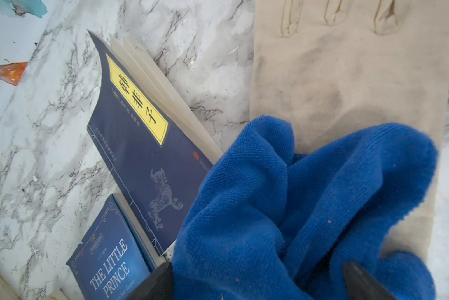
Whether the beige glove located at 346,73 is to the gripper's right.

yep

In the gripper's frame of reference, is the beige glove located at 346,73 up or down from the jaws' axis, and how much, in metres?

You'd move 0.084m up.

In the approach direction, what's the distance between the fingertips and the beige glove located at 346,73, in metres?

Something like 0.086m.

